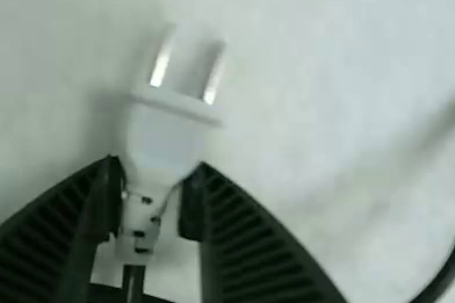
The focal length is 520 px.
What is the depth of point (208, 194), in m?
0.12
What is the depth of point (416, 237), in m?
0.13
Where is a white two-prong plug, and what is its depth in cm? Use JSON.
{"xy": [167, 124], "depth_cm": 12.0}
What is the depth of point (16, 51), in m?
0.13
